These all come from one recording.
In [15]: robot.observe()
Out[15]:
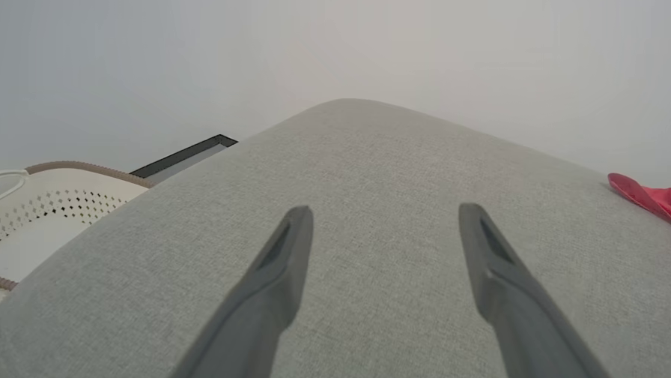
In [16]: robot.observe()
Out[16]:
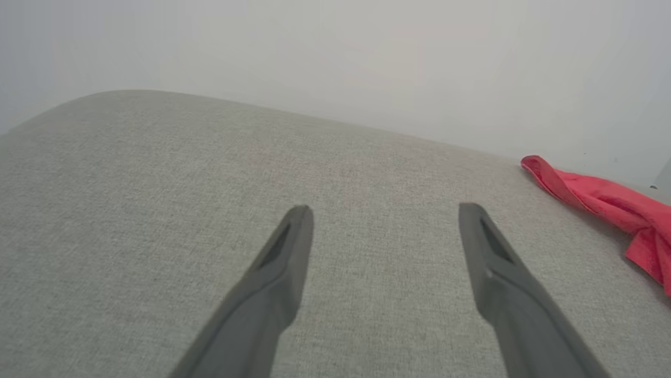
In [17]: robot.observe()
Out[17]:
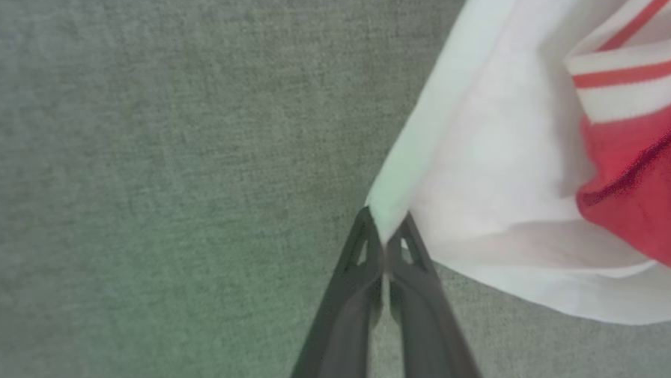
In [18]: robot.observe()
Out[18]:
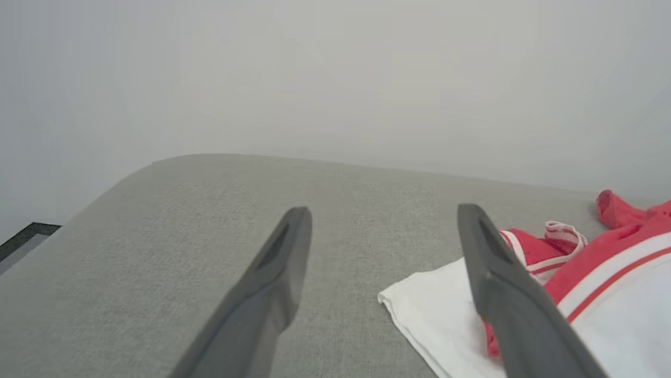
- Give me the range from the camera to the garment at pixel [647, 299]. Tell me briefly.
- The garment at pixel [647, 299] sits 205 mm from the camera.
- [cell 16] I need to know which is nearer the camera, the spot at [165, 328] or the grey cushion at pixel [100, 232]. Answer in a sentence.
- Out of the spot at [165, 328] and the grey cushion at pixel [100, 232], closest to the camera is the spot at [165, 328].
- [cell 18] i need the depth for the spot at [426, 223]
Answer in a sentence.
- Relative to the camera, the spot at [426, 223] sits at a depth of 347 mm.
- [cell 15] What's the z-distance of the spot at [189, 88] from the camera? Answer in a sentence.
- The spot at [189, 88] lies at roughly 932 mm from the camera.
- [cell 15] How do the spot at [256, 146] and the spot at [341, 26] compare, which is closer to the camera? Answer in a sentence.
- Looking at the spot at [256, 146] and the spot at [341, 26], the camera sits closer to the spot at [256, 146].
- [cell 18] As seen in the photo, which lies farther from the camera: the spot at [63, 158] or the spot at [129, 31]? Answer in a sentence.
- Measured from the camera, the farther of the spot at [63, 158] and the spot at [129, 31] is the spot at [63, 158].
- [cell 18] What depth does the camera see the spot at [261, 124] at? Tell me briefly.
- The camera depth at the spot at [261, 124] is 668 mm.
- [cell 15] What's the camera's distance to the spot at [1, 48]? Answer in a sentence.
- In camera coordinates, the spot at [1, 48] has a depth of 603 mm.
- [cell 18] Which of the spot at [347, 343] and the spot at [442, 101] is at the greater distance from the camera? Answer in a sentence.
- Of the spot at [347, 343] and the spot at [442, 101], the camera is farther from the spot at [442, 101].
